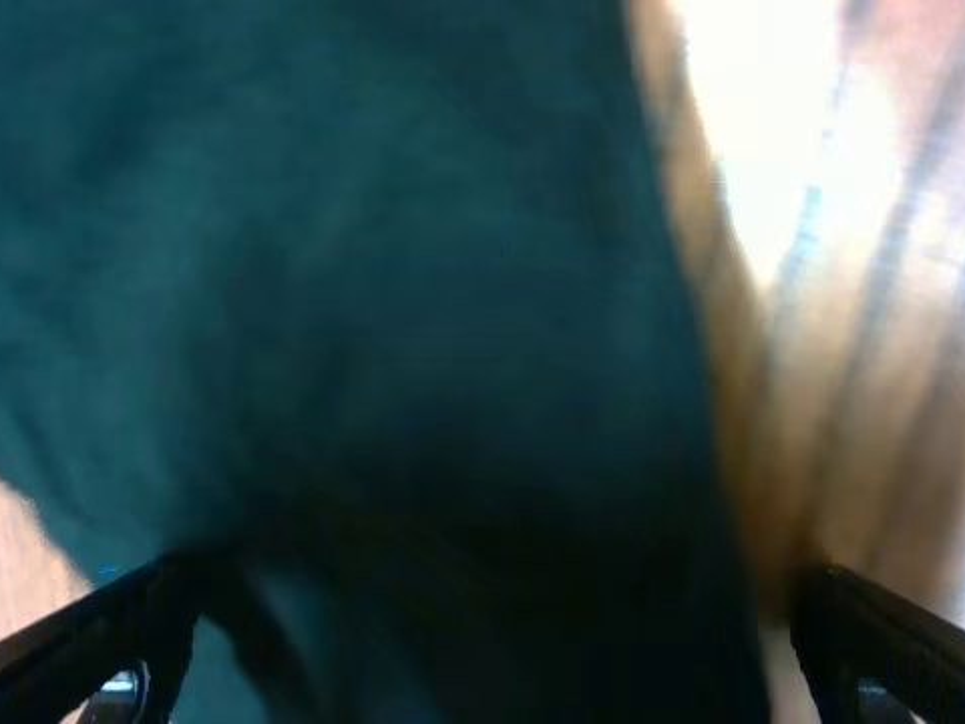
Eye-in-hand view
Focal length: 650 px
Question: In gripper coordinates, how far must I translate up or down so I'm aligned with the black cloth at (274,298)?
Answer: 3.6 cm up

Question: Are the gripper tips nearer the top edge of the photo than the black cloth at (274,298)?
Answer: No

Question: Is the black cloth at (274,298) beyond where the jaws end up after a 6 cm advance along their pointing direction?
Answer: No

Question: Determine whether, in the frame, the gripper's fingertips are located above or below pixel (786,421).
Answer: Below

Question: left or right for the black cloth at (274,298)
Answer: Left

